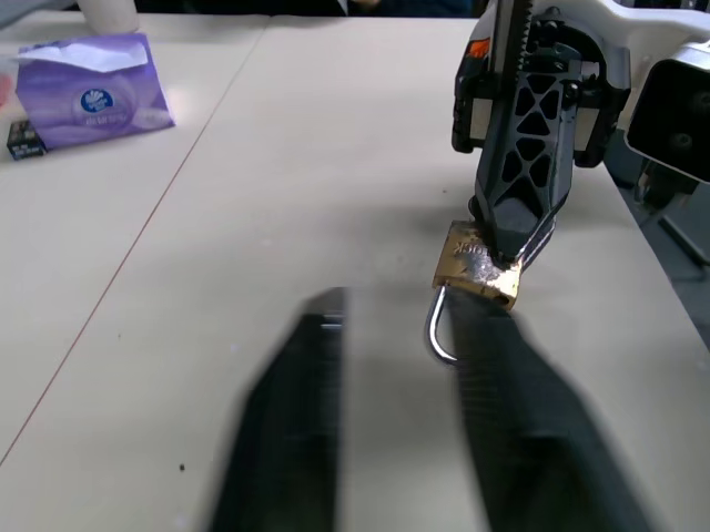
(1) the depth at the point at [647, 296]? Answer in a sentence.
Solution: It's 11.1 inches away.
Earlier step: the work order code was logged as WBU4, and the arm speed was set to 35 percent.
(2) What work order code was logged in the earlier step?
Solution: WBU4
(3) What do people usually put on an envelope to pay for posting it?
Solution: A postage stamp
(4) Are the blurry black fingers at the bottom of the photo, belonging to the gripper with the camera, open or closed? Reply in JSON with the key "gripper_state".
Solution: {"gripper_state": "open"}
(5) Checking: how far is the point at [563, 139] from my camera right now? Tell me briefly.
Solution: Looks like 5.7 inches.
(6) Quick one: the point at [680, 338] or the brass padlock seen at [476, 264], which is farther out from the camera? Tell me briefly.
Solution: Probably the point at [680, 338].
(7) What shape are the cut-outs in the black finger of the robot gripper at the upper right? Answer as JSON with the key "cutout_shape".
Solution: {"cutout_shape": "roughly triangular"}
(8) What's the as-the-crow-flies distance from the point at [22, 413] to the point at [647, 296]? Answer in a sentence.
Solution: It comes to 14.6 inches.
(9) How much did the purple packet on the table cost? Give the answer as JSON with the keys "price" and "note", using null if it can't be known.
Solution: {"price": null, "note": "The photo doesn't show what the packet cost."}
